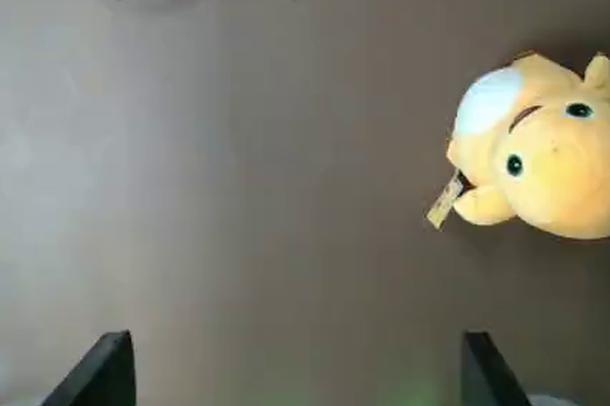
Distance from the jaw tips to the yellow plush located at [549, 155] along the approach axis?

23.7 cm.

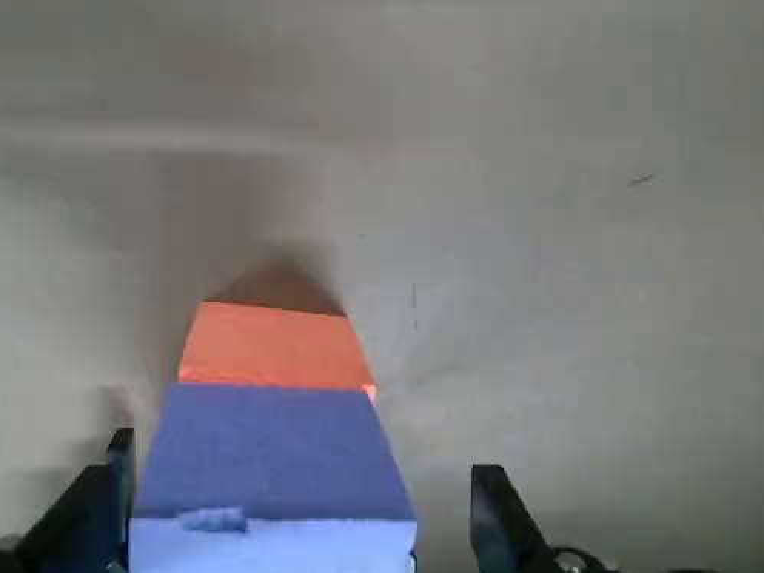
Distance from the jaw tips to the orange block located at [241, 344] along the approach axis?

4.3 cm.

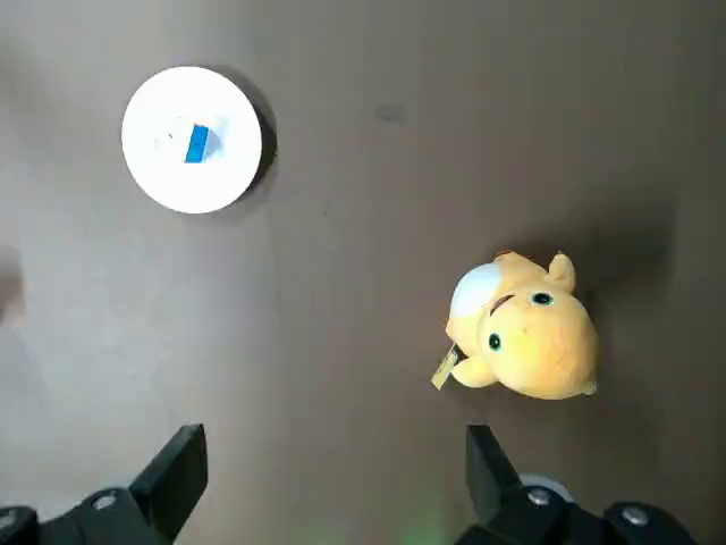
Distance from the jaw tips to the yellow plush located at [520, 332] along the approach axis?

24.2 cm.

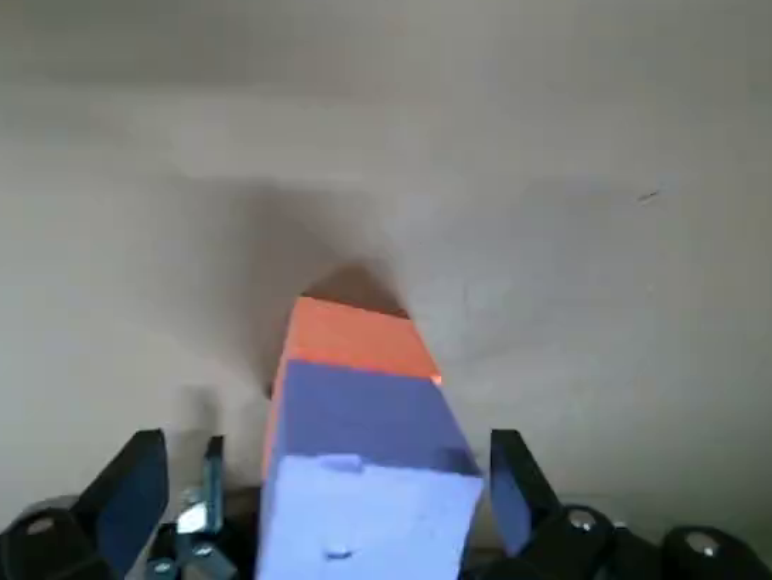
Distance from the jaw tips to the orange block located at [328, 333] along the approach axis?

7.7 cm.

